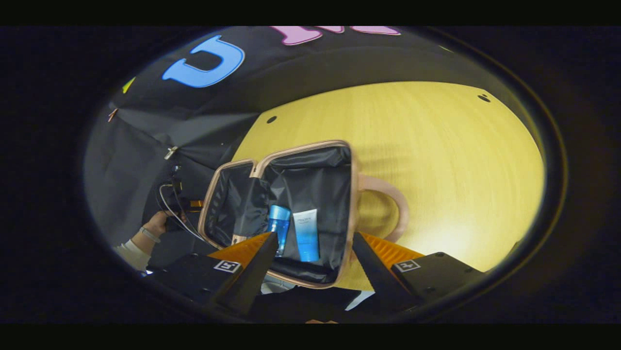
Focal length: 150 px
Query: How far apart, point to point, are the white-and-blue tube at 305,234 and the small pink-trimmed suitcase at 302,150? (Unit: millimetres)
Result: ~185 mm
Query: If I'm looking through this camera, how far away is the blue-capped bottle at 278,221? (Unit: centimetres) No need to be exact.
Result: ~29 cm
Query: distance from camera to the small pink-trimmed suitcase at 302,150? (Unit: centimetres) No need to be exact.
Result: ~29 cm
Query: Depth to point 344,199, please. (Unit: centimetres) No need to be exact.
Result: ~26 cm
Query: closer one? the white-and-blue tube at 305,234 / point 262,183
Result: the white-and-blue tube at 305,234
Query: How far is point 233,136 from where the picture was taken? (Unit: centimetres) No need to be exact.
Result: ~66 cm
